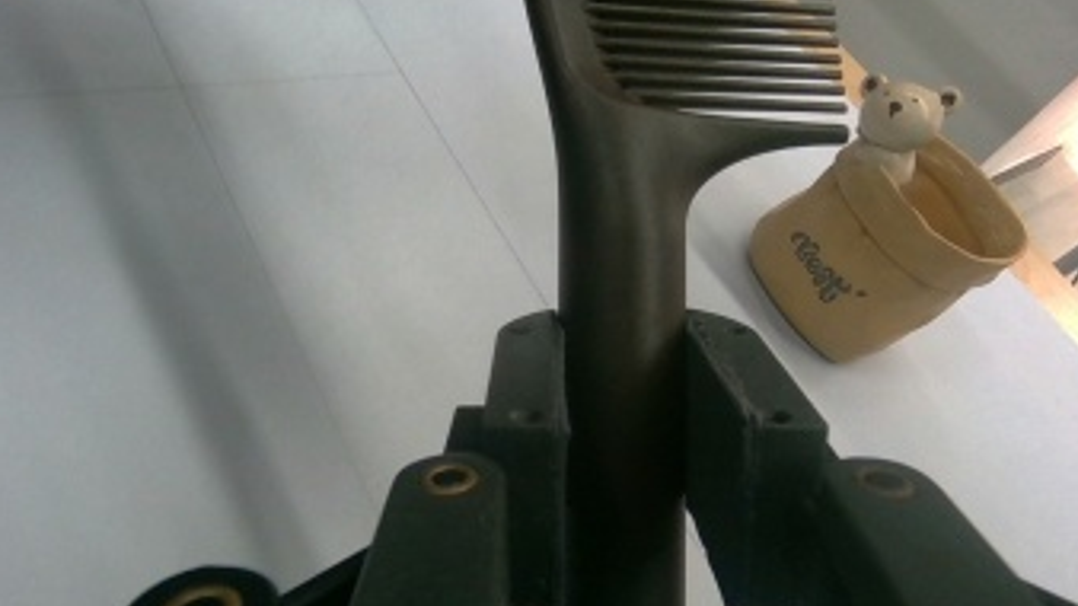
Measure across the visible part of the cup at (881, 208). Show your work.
True size: about 9.7 cm
Opposite edges: (766, 286), (962, 155)
Size in the image = sqrt((962 - 766)^2 + (286 - 155)^2) = 236 px
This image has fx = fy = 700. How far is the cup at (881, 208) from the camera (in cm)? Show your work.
Distance from the camera = focal length * true size / size in the image = 700 * 9.7 / 236 = 28.8 cm
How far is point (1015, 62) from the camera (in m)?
1.482
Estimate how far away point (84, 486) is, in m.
0.180
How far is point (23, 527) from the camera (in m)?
0.170
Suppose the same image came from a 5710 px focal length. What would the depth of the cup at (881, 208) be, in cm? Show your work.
Distance from the camera = focal length * true size / size in the image = 5710 * 9.7 / 236 = 234.7 cm
